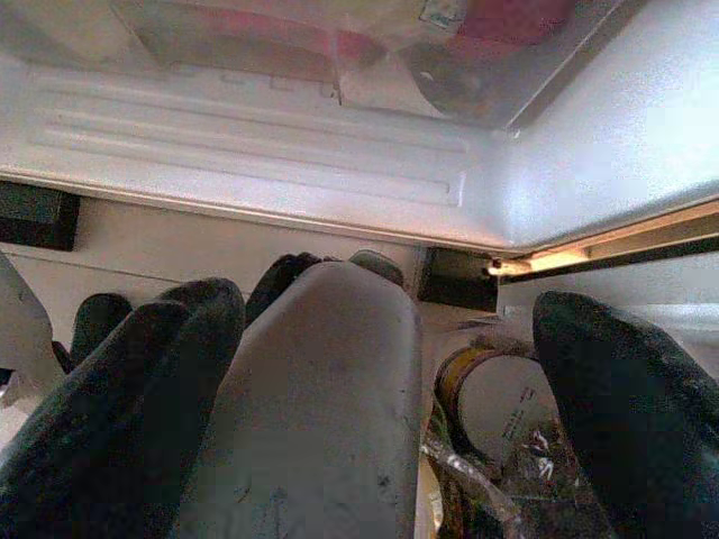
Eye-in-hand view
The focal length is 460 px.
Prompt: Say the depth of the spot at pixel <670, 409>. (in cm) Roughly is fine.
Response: Roughly 6 cm.

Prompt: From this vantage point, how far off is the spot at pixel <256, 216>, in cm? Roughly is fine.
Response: Estimated at 45 cm.

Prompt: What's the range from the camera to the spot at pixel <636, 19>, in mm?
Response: Its depth is about 259 mm.

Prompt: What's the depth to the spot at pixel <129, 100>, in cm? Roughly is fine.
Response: The spot at pixel <129, 100> sits about 43 cm away.

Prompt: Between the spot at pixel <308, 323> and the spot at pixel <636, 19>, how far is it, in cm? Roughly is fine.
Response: Somewhere around 27 cm.

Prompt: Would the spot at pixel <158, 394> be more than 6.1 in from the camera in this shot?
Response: No.

